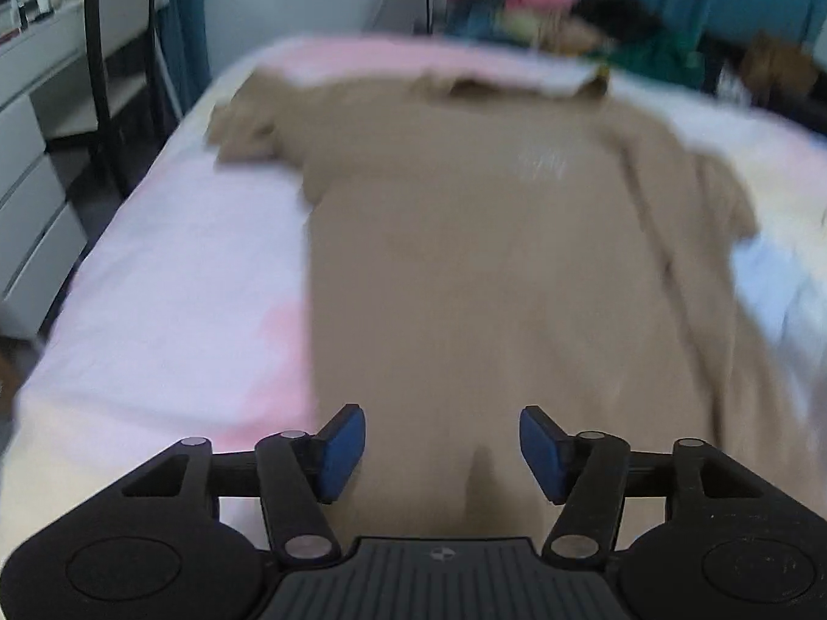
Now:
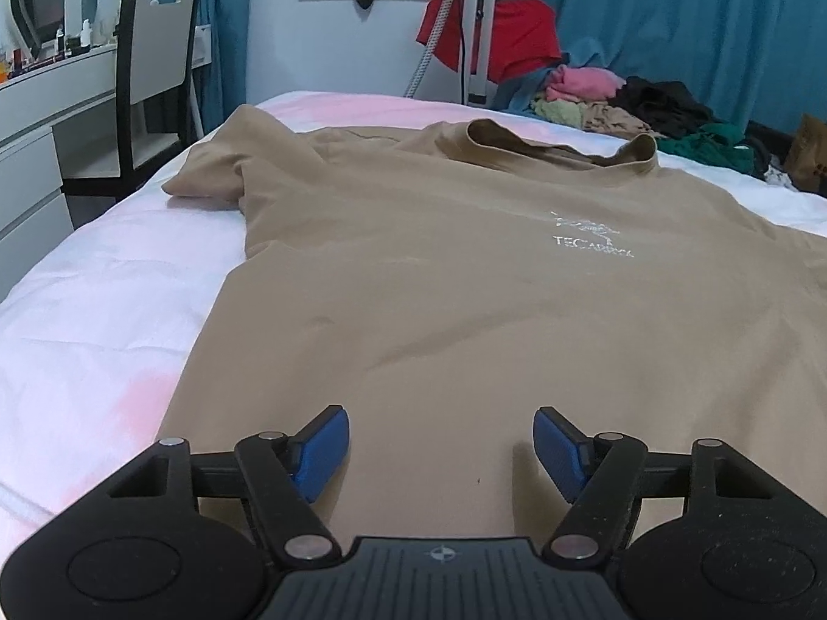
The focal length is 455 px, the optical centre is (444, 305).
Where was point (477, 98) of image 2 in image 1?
[439, 17]
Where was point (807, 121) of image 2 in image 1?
[761, 36]
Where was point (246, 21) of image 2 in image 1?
out of view
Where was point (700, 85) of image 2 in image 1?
out of view
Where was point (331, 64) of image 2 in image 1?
out of view
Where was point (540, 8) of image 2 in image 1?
out of view
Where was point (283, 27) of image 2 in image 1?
out of view
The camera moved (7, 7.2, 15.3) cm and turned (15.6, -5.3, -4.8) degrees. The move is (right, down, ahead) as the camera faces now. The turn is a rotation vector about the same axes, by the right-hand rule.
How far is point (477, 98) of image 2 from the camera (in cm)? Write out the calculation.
Match in image 1: (439, 17)
Lens distortion: too large to triangulate
Estimated depth ≈ 123.3 cm
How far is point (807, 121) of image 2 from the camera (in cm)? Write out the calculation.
Match in image 1: (761, 36)
Lens distortion: too large to triangulate
Estimated depth ≈ 122.9 cm
